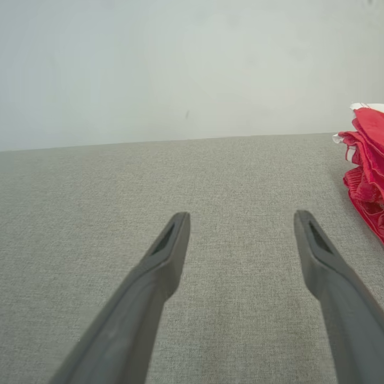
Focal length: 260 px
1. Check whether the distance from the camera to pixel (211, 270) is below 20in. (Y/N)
Y.
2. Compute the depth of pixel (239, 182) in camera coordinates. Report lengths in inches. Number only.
12.0
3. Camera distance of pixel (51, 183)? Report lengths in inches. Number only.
14.9
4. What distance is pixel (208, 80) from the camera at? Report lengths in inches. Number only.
23.3
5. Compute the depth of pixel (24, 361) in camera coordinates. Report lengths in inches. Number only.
7.5
